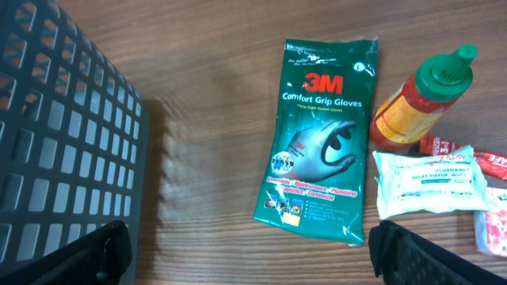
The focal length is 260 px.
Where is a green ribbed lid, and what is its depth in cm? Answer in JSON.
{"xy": [444, 75], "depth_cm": 21.0}
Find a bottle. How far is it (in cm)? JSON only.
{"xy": [407, 115], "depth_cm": 26.0}
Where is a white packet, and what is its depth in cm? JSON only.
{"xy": [437, 184], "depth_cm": 29.6}
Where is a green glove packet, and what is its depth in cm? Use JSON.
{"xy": [312, 185], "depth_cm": 33.7}
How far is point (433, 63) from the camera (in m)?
0.218
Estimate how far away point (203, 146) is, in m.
0.404
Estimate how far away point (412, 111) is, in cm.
25.1
